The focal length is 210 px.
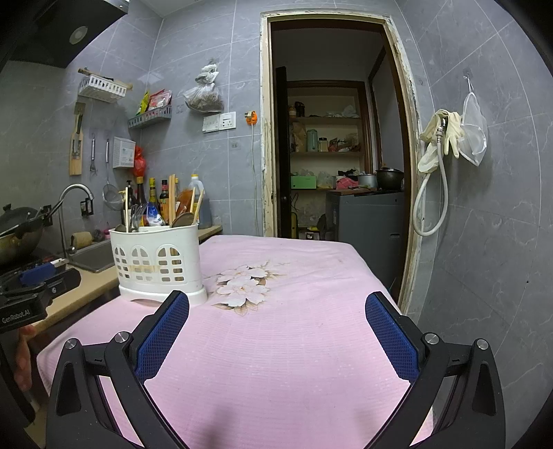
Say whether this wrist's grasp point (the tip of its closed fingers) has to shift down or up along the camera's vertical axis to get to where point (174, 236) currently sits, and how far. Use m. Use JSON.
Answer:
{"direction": "up", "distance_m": 0.028}

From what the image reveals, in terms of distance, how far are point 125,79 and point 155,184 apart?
696mm

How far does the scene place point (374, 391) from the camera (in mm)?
139

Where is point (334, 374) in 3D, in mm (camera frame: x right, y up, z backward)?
(61, -144, -173)

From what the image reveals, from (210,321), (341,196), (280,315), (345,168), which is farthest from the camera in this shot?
(345,168)

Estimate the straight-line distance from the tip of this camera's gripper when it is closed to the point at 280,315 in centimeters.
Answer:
18.5

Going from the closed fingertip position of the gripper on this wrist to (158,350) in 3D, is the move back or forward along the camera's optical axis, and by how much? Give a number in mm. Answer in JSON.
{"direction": "back", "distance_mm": 59}

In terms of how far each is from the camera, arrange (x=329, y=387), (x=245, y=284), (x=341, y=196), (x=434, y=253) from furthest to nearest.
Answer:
(x=341, y=196)
(x=434, y=253)
(x=245, y=284)
(x=329, y=387)

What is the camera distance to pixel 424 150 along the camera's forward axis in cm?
76.0

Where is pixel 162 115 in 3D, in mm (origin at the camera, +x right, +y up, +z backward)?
(-574, 593, -867)

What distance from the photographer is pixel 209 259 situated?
0.53 m

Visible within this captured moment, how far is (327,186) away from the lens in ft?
6.84

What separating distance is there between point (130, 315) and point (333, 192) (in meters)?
1.38

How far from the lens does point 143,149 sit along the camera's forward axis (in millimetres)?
1014

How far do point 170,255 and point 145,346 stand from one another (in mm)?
259

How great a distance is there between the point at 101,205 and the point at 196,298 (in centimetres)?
88.4

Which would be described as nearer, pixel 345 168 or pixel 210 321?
pixel 210 321

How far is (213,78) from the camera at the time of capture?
2.619ft

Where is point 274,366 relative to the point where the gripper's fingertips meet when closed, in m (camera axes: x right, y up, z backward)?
(-0.001, -0.105, -0.062)

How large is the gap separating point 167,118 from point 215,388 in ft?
3.96

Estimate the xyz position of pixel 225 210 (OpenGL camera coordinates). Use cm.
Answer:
(-23.4, 9.9, -99.7)

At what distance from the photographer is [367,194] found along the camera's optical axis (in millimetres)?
1222

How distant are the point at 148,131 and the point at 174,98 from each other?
0.24 metres

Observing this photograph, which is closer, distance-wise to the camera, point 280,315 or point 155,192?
point 280,315

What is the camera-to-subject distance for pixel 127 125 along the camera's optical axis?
87.3 cm

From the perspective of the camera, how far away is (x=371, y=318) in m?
0.10
